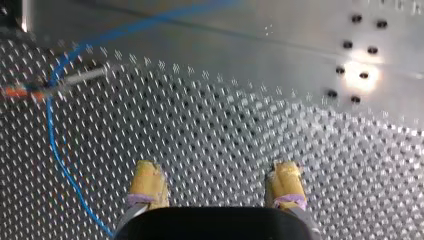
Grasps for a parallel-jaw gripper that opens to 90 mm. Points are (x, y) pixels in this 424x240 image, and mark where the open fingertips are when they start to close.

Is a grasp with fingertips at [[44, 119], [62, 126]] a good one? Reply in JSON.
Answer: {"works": true}

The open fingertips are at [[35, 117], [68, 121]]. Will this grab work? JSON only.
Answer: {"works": true}

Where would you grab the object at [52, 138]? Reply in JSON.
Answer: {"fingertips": [[46, 125], [60, 124]]}

